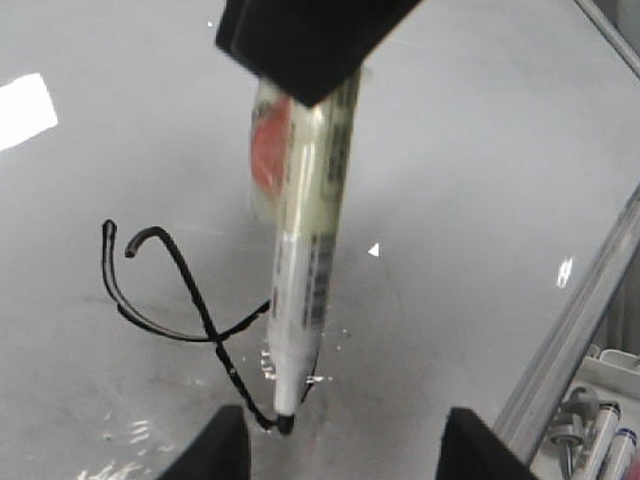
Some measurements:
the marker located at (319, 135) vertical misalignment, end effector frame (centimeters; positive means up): 5
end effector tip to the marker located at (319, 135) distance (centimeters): 7
